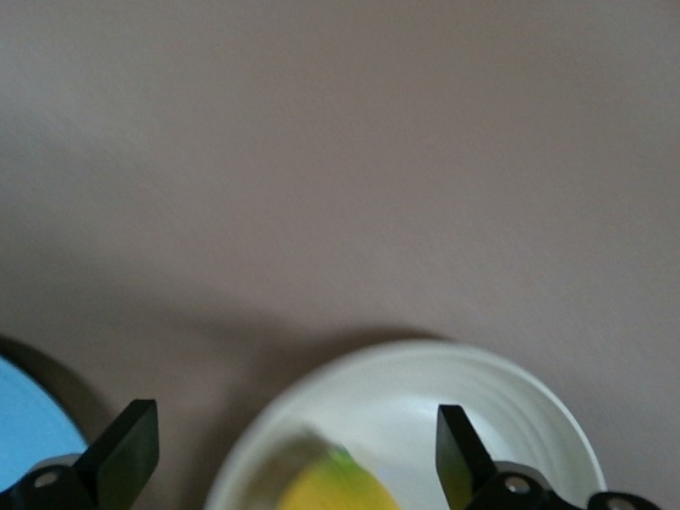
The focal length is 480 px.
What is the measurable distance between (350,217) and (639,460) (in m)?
0.21

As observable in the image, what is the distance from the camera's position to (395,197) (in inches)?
9.33

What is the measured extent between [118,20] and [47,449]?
0.628 ft

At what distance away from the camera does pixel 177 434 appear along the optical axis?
8.67 inches

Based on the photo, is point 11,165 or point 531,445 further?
point 531,445

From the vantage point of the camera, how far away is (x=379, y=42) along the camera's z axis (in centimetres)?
23.3

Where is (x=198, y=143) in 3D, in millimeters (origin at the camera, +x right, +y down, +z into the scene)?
(-66, -52, 218)

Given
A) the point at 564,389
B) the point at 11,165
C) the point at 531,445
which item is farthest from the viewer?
the point at 564,389

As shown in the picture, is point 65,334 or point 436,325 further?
point 436,325

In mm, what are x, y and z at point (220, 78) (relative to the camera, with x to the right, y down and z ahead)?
(-56, -83, 219)

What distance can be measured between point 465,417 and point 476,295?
114 mm

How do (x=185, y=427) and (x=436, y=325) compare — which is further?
(x=436, y=325)

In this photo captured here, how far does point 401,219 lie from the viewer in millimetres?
238

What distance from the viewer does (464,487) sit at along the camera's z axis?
12.1cm

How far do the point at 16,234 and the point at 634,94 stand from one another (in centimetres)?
32.0

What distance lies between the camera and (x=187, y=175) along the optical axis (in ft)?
0.71

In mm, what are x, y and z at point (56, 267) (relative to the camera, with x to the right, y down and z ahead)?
(-127, 5, 208)

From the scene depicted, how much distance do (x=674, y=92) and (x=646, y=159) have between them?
1.66 inches

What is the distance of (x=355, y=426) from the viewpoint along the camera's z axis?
226 millimetres

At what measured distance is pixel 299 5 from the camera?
22.5 centimetres

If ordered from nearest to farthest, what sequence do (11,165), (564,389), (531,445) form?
(11,165) → (531,445) → (564,389)

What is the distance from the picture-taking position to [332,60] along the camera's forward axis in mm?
229

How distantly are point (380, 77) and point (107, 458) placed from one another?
198 millimetres
